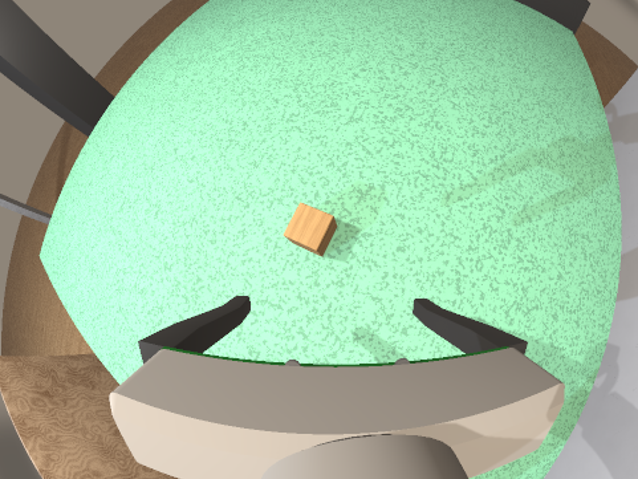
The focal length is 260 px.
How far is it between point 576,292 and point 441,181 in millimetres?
226

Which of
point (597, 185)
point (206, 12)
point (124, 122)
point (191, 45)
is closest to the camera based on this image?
point (597, 185)

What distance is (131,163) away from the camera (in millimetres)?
352

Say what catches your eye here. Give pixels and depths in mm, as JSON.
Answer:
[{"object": "cube", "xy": [311, 228], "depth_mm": 230}]

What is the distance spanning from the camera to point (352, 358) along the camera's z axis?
9.01 inches

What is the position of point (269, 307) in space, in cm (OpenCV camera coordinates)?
(-5.0, 6.9, 25.5)

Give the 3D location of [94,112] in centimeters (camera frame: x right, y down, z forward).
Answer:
(-77.3, -44.0, 56.8)

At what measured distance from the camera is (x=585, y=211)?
210 mm

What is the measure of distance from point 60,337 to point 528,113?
9.033ft

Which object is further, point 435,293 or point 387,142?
point 387,142

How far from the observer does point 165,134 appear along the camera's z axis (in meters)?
0.351

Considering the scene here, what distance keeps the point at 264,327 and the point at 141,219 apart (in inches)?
9.72

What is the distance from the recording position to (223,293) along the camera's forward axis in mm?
266

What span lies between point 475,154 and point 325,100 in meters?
0.203

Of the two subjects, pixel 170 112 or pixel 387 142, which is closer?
pixel 387 142

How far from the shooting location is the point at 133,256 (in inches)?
11.94

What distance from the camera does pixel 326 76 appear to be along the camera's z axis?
0.319m

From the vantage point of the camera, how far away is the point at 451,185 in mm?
253
